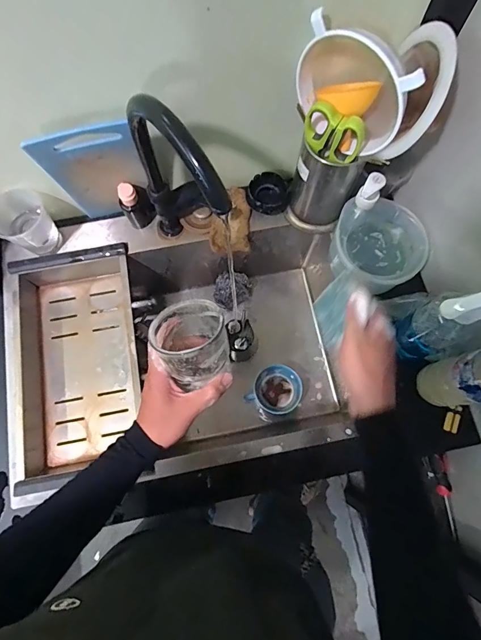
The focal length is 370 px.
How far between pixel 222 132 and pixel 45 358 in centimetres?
48.8

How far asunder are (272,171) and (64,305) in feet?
1.480

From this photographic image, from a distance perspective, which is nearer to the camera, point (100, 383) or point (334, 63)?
point (334, 63)

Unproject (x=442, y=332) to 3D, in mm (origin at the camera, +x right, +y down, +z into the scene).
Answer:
(261, 17, 479)

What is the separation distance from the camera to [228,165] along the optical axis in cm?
62.8

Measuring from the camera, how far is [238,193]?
2.192 ft

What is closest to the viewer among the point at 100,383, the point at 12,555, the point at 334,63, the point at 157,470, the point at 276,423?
the point at 12,555

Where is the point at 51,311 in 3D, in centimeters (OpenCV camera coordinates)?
(-34.8, -1.5, 68.3)

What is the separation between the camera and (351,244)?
60.5 cm

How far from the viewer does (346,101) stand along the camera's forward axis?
45.9 cm

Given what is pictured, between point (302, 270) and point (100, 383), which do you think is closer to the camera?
point (100, 383)

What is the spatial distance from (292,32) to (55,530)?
0.676 meters

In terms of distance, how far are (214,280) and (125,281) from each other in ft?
0.775

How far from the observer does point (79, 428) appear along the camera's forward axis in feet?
2.070

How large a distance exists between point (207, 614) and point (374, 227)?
55.7 centimetres

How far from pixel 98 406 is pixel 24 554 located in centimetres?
28.6

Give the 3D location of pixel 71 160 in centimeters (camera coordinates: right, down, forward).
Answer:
(-22.7, -21.6, 49.8)

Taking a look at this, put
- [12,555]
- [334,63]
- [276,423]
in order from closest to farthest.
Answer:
[12,555], [334,63], [276,423]

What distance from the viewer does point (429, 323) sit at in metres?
0.494

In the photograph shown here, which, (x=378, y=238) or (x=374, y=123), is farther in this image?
(x=378, y=238)

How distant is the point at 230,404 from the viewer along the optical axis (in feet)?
2.641

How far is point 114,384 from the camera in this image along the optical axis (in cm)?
64.2

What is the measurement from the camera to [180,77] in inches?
18.65
